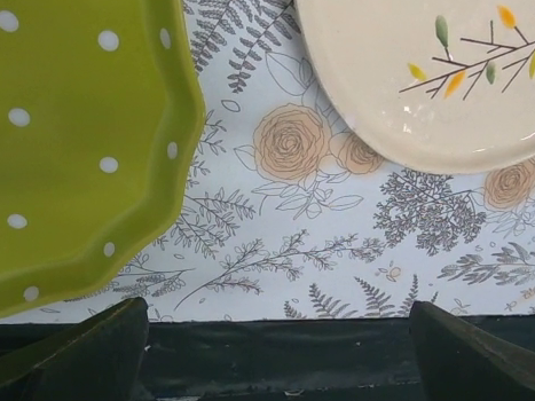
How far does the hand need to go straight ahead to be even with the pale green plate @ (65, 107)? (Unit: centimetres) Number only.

7.9

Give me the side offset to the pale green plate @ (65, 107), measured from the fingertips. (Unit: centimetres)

left: 8.6

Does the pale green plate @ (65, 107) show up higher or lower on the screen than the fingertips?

Higher

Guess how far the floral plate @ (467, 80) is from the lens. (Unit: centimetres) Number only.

22.2

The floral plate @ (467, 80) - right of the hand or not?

Yes

